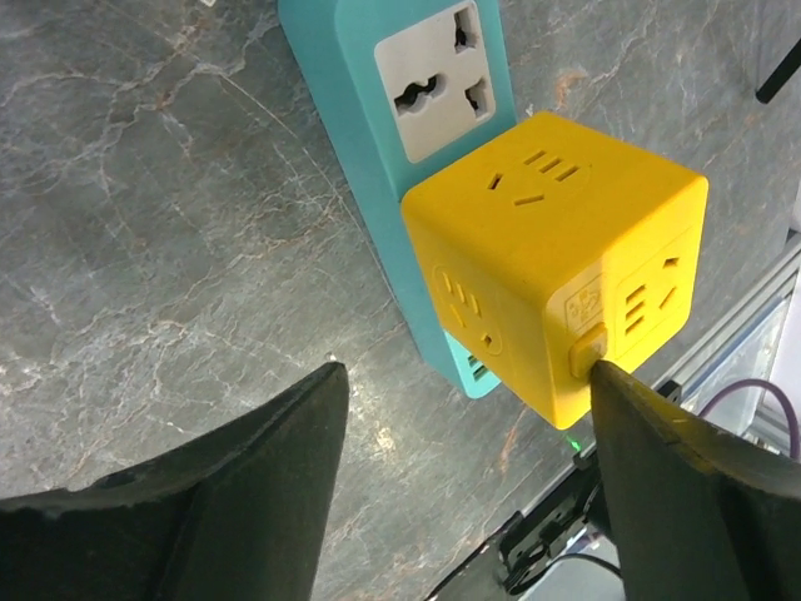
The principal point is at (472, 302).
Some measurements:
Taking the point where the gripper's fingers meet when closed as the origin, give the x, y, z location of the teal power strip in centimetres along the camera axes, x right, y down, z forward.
(-2.9, -8.0, -2.7)
